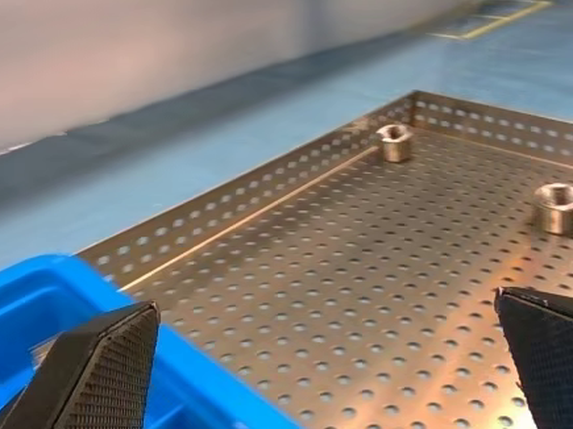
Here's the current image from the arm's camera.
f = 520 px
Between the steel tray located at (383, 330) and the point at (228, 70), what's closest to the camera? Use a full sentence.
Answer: Between the steel tray located at (383, 330) and the point at (228, 70), the one closer to the camera is the steel tray located at (383, 330).
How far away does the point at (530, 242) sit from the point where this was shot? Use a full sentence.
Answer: The distance from the camera to the point at (530, 242) is 358 millimeters.
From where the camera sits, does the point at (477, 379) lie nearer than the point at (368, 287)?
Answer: Yes
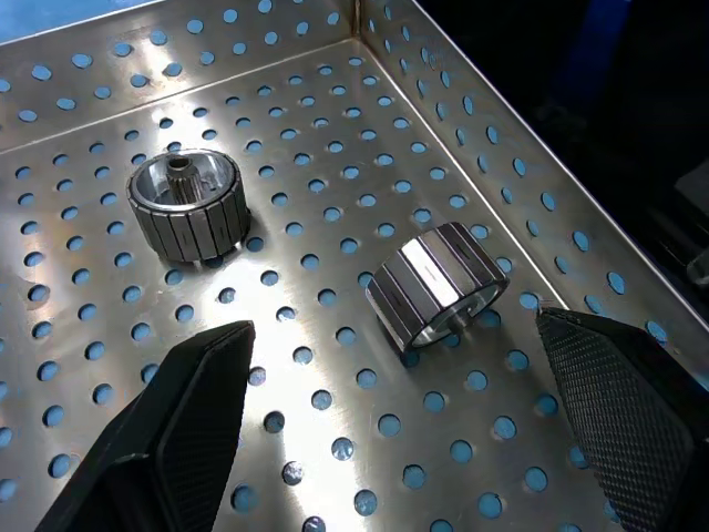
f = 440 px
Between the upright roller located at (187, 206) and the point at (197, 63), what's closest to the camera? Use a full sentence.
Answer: Between the upright roller located at (187, 206) and the point at (197, 63), the one closer to the camera is the upright roller located at (187, 206).
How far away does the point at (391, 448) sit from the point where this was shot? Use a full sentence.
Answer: The distance from the camera to the point at (391, 448) is 131 millimeters.
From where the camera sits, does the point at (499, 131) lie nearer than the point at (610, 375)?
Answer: No
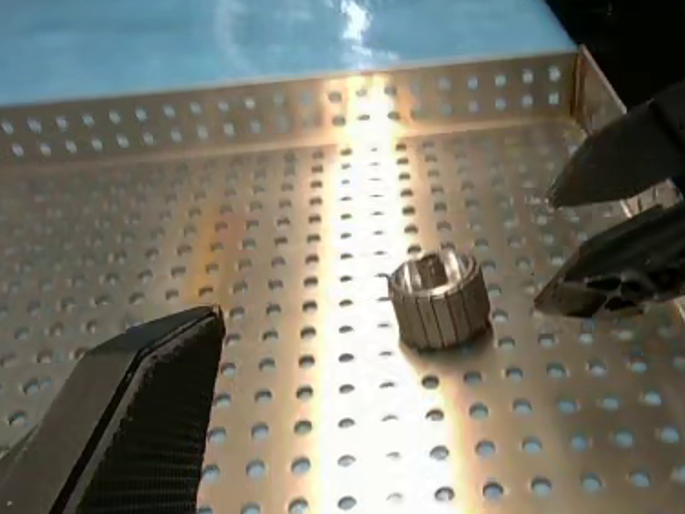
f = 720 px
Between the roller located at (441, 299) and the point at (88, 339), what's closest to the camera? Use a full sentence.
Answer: Between the roller located at (441, 299) and the point at (88, 339), the one closer to the camera is the roller located at (441, 299).
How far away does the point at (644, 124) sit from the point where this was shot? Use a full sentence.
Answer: The distance from the camera to the point at (644, 124) is 236 millimeters.
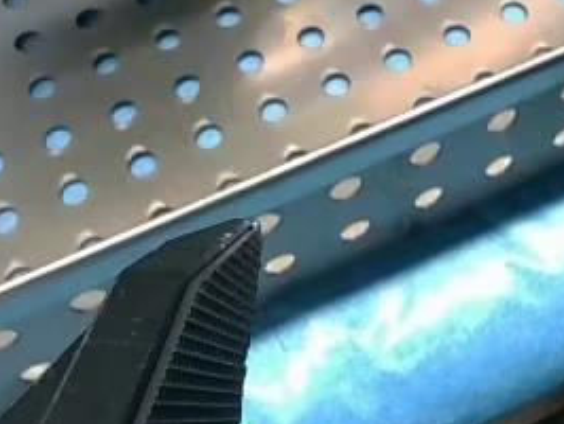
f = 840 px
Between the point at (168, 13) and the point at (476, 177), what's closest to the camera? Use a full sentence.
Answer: Between the point at (168, 13) and the point at (476, 177), the one closer to the camera is the point at (476, 177).
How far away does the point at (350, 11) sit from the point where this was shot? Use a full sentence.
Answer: The distance from the camera to the point at (350, 11) is 187 millimeters.
